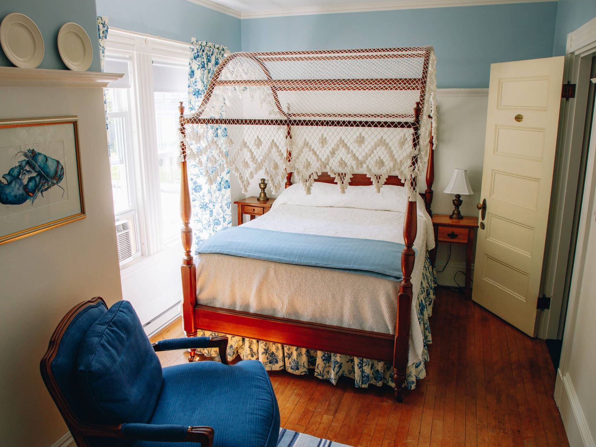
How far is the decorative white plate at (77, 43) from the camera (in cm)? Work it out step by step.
Endpoints: (74, 23), (74, 71)
Actual span ≈ 21.5 cm
Apparent span = 71 - 23 = 48 px
Focal length ≈ 450 px
Distance = focal length * actual span / apparent span = 450 * 21.5 / 48 = 201.6 cm
